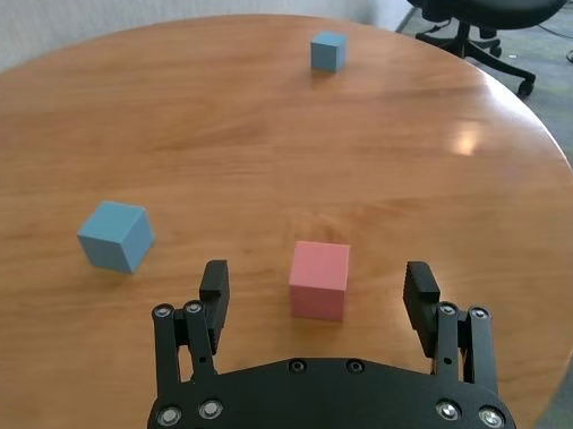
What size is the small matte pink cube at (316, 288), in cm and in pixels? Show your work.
True size ~ 4.1 cm
Edges: (314, 318), (321, 244)
Apparent size = sqrt((321 - 314)**2 + (318 - 244)**2) = 74 px
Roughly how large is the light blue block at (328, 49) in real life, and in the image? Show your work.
True size ~ 4.1 cm
Edges: (328, 32), (328, 70)
Apparent size = 70 - 32 = 38 px
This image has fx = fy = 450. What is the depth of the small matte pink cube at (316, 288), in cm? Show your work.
Depth = focal length * true size / apparent size = 450 * 4.1 / 74 = 24.9 cm
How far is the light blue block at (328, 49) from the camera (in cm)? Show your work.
Depth = focal length * true size / apparent size = 450 * 4.1 / 38 = 48.6 cm
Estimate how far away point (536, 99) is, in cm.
181.2
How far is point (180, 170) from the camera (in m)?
0.357
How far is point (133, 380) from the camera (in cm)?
22.5
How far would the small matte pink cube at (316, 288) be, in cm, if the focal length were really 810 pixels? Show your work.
Depth = focal length * true size / apparent size = 810 * 4.1 / 74 = 44.9 cm
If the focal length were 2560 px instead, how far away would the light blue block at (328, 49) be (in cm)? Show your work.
Depth = focal length * true size / apparent size = 2560 * 4.1 / 38 = 276.2 cm
